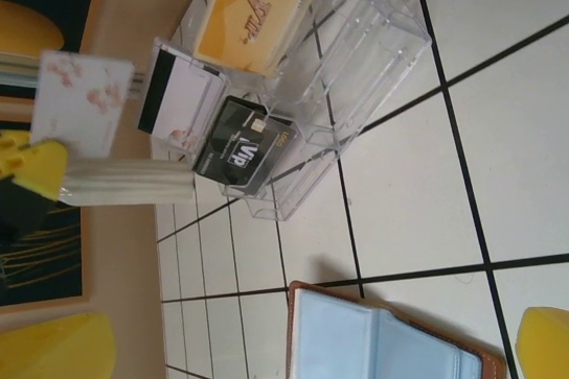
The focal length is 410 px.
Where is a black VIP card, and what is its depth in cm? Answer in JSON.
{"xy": [245, 149], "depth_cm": 32.3}
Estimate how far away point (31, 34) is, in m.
0.655
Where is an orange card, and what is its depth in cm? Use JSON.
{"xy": [254, 15], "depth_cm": 25.7}
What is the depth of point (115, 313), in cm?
69.9
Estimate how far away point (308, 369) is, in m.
0.304
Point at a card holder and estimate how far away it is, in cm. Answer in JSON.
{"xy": [389, 363], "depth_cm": 24.9}
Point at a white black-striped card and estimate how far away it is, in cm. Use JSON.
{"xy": [180, 101], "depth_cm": 32.4}
